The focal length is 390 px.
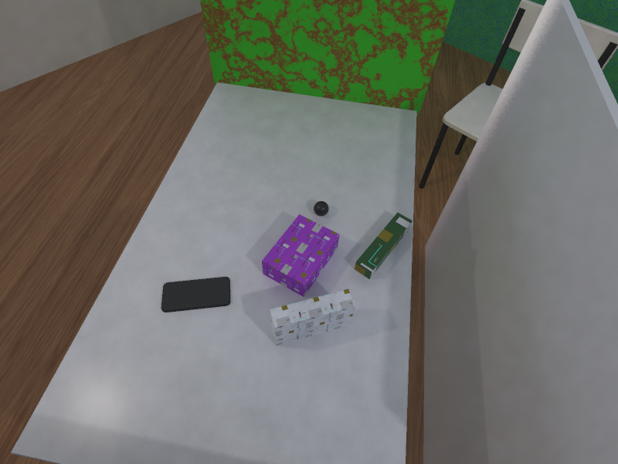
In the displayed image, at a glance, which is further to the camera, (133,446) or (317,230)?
(317,230)

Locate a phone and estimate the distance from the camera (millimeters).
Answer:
(195,294), 880 millimeters

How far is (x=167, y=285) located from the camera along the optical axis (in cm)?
89.0

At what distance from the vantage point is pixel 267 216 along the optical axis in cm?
102.9

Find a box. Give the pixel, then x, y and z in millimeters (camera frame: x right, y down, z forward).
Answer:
[300,254], at (-18, 52, 891)

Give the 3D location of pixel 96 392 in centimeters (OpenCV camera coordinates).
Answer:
(-41.1, 31.0, 75.9)

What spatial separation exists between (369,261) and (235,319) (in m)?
0.329

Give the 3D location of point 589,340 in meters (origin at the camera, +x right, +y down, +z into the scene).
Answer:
(0.452, 0.175, 0.633)

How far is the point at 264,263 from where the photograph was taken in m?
0.879

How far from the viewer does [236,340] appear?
0.830m

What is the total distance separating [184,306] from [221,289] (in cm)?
8.7

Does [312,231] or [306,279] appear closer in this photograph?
[306,279]

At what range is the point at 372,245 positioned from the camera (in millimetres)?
942

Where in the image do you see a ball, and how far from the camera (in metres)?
(320, 208), 1.005 metres

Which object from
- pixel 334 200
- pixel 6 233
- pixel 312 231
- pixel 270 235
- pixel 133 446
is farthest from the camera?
pixel 6 233

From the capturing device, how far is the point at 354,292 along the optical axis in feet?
2.975

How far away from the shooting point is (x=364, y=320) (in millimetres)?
867

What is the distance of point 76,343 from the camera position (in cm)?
81.3

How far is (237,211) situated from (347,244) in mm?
301

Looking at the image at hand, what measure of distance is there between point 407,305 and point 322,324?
8.45 inches
